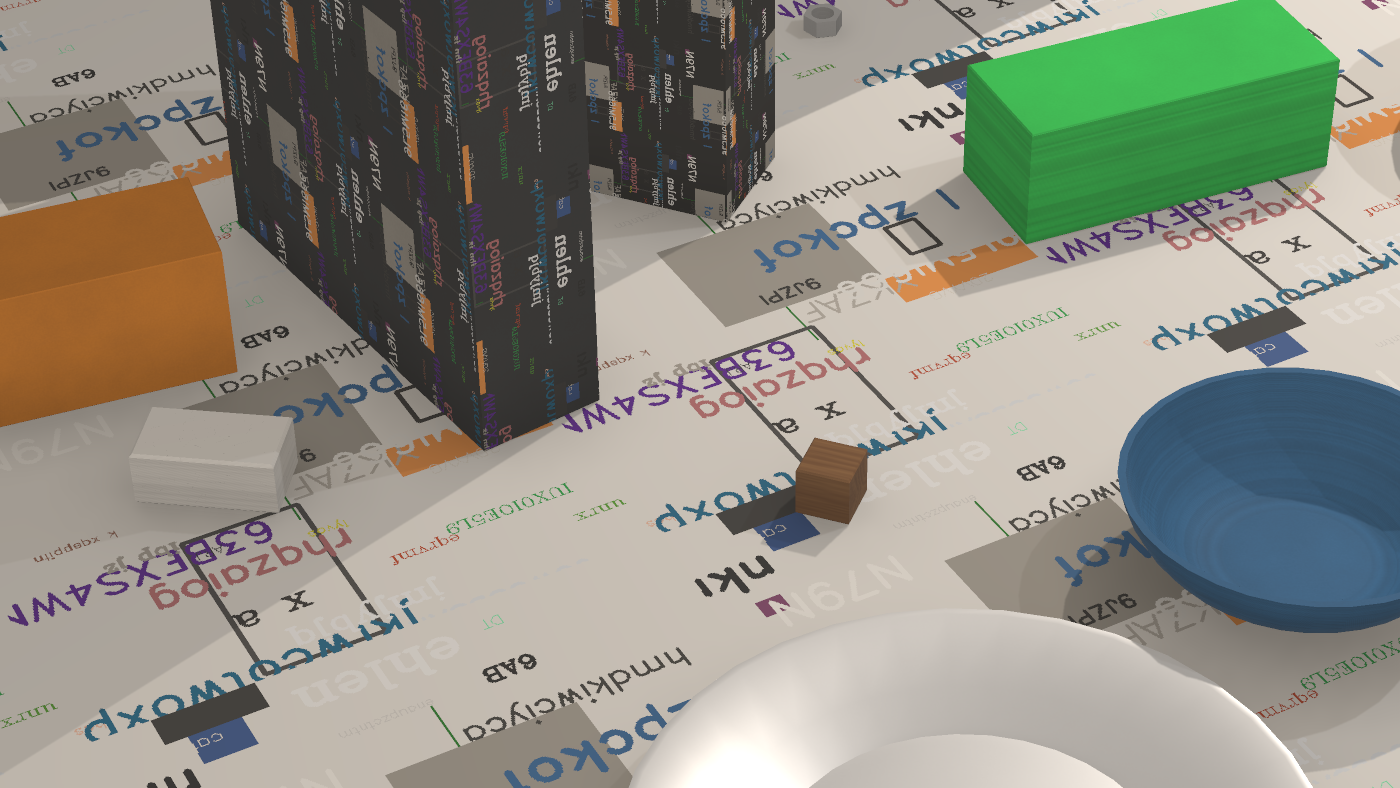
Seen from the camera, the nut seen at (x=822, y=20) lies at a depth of one hundred forty-nine centimetres.
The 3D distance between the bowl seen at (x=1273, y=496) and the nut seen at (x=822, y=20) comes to thirty-eight centimetres.
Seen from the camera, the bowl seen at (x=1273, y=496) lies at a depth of one hundred twenty-two centimetres.
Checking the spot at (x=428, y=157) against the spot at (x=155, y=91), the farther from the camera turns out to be the spot at (x=155, y=91).
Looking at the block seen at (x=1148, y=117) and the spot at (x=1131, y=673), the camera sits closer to the spot at (x=1131, y=673).
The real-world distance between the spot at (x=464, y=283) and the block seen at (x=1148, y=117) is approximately thirty-two centimetres.
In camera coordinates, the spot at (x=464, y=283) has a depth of one hundred twenty-one centimetres.
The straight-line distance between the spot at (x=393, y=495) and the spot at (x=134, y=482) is ten centimetres.
